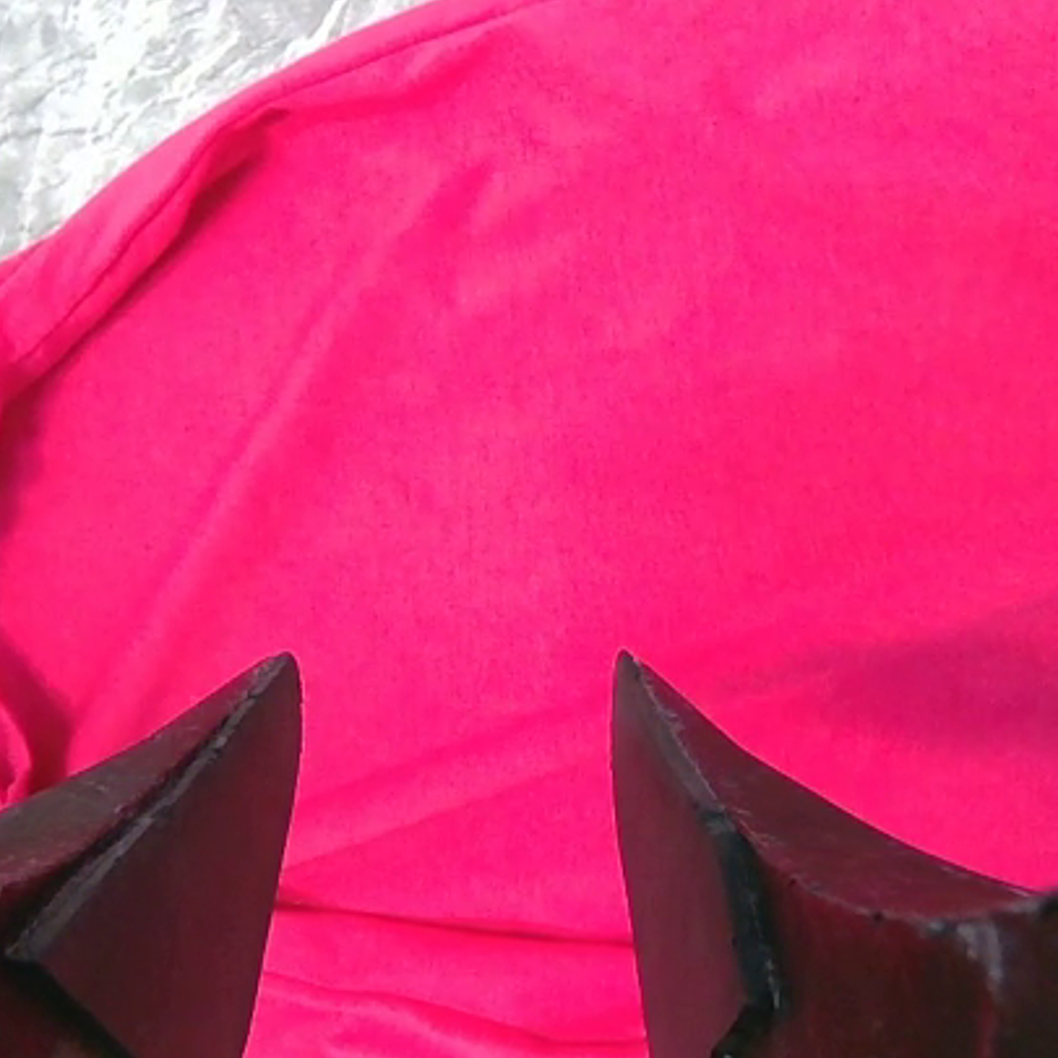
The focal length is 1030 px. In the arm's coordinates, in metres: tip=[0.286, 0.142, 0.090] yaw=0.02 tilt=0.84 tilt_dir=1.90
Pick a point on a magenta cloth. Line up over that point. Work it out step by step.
Magenta cloth: at (793, 321)
Going straight down, the gripper lands at: (582, 614)
Error right in the picture ≈ 0.042 m
Error up in the picture ≈ 0.060 m
Picture right, in the arm's axes = (cos(yaw), sin(yaw)) = (cos(0.02), sin(0.02)) = (1.000, 0.020)
Picture up, in the arm's axes = (-sin(yaw), cos(yaw)) = (-0.020, 1.000)
Move = error right · picture right + error up · picture up = 0.042 · (1.000, 0.020) + 0.060 · (-0.020, 1.000) = (0.041, 0.061) m
Target = tip + move = (0.286, 0.142) + (0.041, 0.061) = (0.327, 0.203) m
Distance to move = √(0.041² + 0.061²) = 0.073 m
Lined up before the move (within 0.02 m)? 0.073 ≥ 0.02, so no
